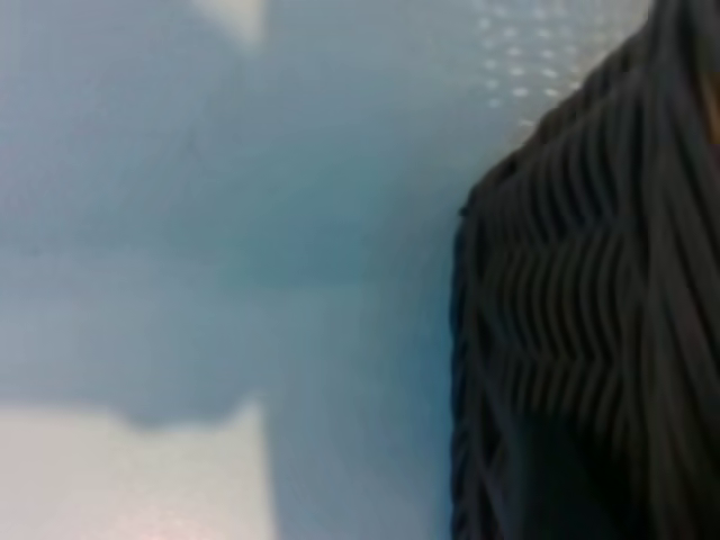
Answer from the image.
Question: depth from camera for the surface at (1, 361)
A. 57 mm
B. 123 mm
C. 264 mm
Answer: B.

